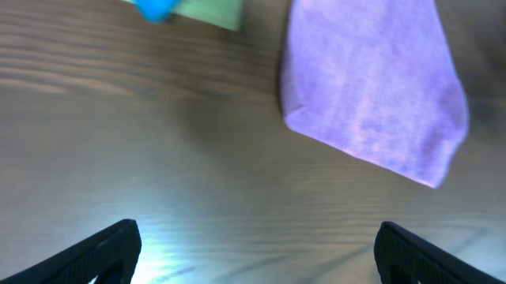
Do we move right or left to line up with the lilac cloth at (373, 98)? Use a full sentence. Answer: To grasp the lilac cloth at (373, 98), the jaws have to slide right.
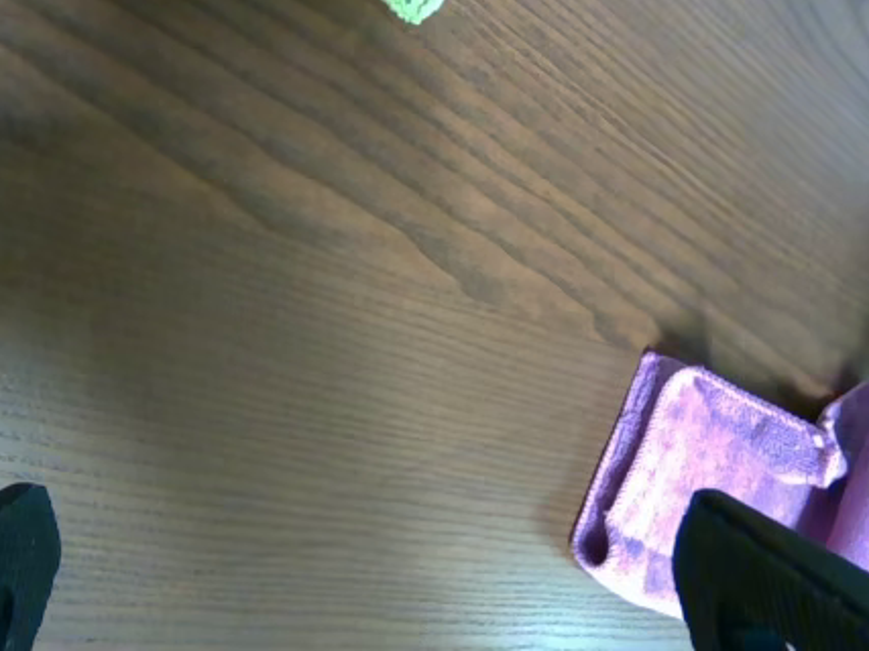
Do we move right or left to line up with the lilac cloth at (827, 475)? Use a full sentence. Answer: To grasp the lilac cloth at (827, 475), the jaws have to slide right.
